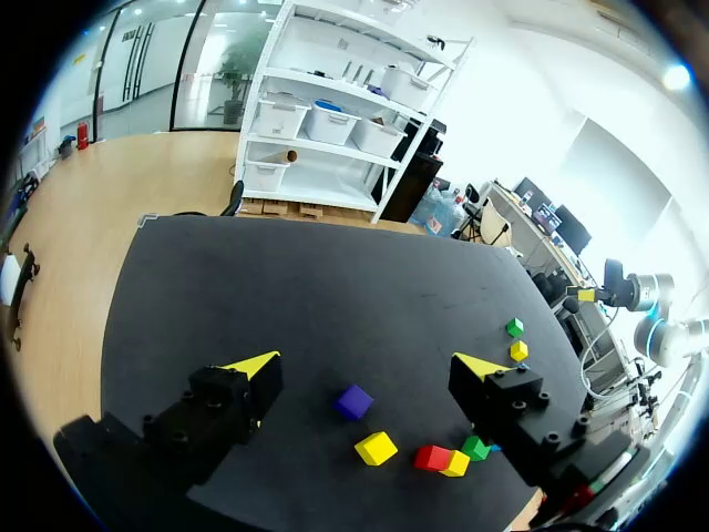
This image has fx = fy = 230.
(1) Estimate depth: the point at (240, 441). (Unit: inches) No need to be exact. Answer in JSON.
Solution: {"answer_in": 2}
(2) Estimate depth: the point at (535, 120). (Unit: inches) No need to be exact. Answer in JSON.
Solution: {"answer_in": 74}
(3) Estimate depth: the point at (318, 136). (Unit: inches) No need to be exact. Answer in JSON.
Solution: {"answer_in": 49}
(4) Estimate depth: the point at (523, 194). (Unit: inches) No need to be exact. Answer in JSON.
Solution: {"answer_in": 100}
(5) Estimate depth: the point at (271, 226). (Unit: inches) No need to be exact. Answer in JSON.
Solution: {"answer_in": 16}
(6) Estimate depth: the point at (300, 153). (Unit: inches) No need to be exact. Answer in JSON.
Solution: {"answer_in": 66}
